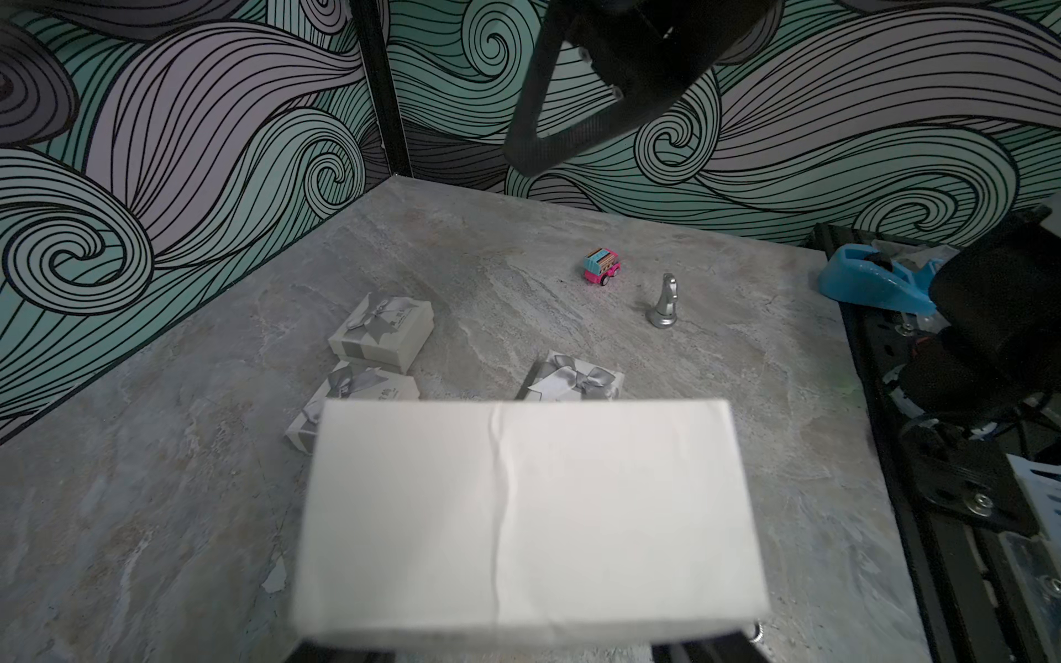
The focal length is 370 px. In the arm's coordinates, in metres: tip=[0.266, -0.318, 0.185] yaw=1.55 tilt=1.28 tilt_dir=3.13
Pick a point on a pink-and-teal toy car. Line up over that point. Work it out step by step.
Pink-and-teal toy car: pixel (602, 267)
Spot straight below the gripper: (524, 548)
Gap right in the image ≈ 0.089 m
Gap up in the image ≈ 0.345 m
Image right, in the arm's axes = (cos(yaw), sin(yaw)) = (cos(1.55), sin(1.55)) = (0.021, 1.000)
Image up, in the arm's axes = (-sin(yaw), cos(yaw)) = (-1.000, 0.021)
Move = gap right × image right + gap up × image up = 0.089 × (0.021, 1.000) + 0.345 × (-1.000, 0.021) = (-0.343, 0.096) m
Goal = tip + move = (0.266, -0.318) + (-0.343, 0.096) = (-0.077, -0.222) m
Length of the move = √((-0.343)² + 0.096²) = 0.356 m
Lined up before the move (within 0.02 m)? 0.356 ≥ 0.02, so no
